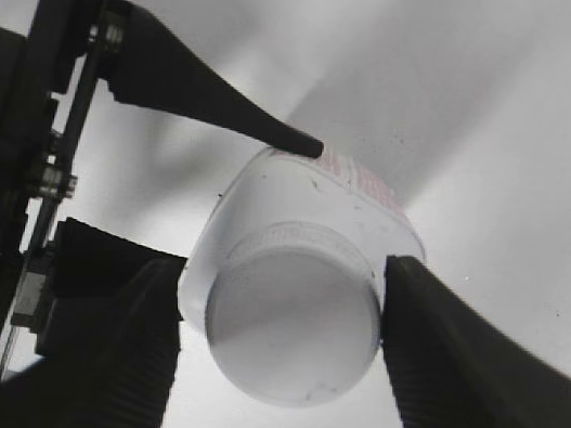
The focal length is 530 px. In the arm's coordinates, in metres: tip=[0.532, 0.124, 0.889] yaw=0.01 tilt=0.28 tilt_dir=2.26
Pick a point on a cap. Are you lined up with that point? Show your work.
Cap: at (293, 328)
Where the gripper would land: (281, 298)
Gap right in the picture ~ 0.004 m
Gap up in the picture ~ -0.004 m
Picture right, in the arm's axes = (cos(yaw), sin(yaw)) = (cos(0.01), sin(0.01)) = (1.000, 0.010)
Picture up, in the arm's axes = (-sin(yaw), cos(yaw)) = (-0.010, 1.000)
Move = gap right * picture right + gap up * picture up = 0.004 * (1.000, 0.010) + (-0.004) * (-0.010, 1.000) = (0.004, -0.004) m
Target = tip + move = (0.532, 0.124) + (0.004, -0.004) = (0.536, 0.120) m
Length of the move = sqrt(0.004**2 + (-0.004)**2) = 0.006 m
Lined up (within 0.02 m)? 0.006 < 0.02, so yes
